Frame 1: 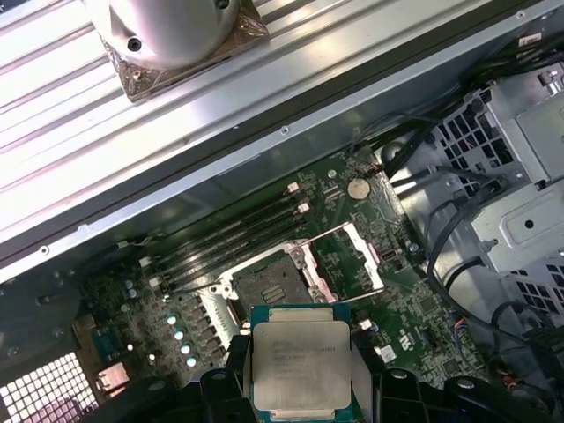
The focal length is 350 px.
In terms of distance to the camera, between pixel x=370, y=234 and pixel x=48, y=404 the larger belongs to pixel x=370, y=234.
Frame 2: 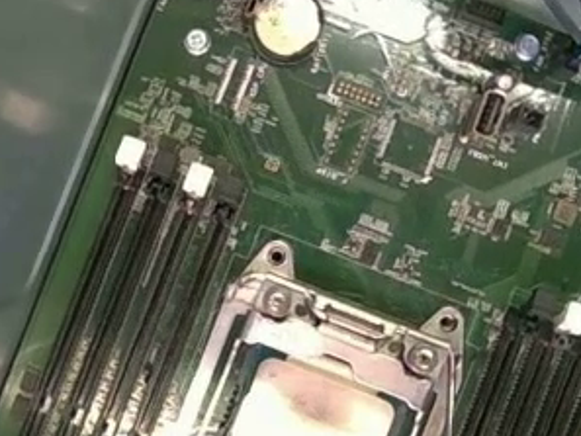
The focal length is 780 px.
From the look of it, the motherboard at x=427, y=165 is 24 cm from the camera.
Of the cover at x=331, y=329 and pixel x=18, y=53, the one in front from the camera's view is pixel x=18, y=53.
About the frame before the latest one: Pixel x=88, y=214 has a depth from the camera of 18 cm.
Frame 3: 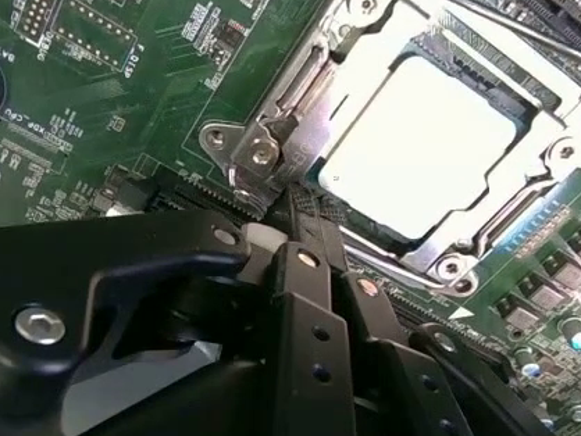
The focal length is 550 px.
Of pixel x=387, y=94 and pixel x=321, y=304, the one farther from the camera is pixel x=387, y=94.
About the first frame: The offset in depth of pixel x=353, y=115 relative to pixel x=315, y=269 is -10 cm.
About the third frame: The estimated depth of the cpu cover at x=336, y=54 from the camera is 14 cm.
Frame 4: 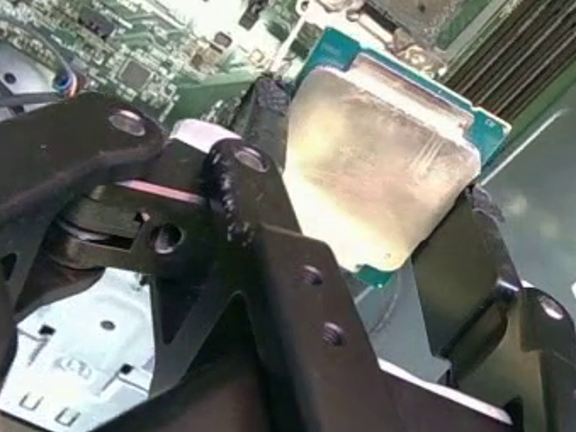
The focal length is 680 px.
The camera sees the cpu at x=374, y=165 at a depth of 14 cm.
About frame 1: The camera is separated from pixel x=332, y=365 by 15 cm.
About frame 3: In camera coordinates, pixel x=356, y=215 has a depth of 17 cm.
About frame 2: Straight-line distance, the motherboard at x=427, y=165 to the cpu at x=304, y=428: 9 cm.
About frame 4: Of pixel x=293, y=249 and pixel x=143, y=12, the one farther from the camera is pixel x=143, y=12.
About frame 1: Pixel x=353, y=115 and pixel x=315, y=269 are 15 cm apart.
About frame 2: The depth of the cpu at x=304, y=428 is 23 cm.
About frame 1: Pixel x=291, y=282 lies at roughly 32 cm from the camera.
